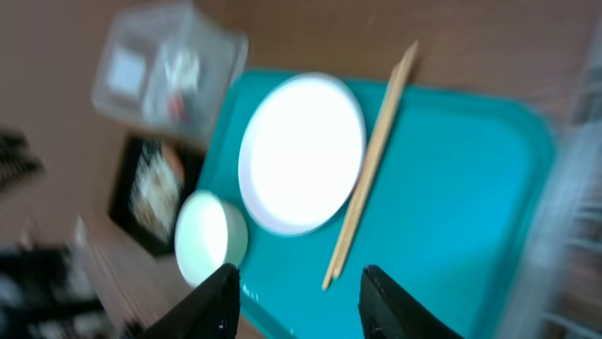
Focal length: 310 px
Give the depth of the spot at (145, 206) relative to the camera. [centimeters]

approximately 60cm

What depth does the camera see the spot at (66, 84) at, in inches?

approximately 39in

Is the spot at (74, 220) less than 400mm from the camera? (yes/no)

no

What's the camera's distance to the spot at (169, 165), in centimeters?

approximately 54cm

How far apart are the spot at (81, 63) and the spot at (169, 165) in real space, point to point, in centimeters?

approximately 71cm

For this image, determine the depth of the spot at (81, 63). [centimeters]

approximately 97cm

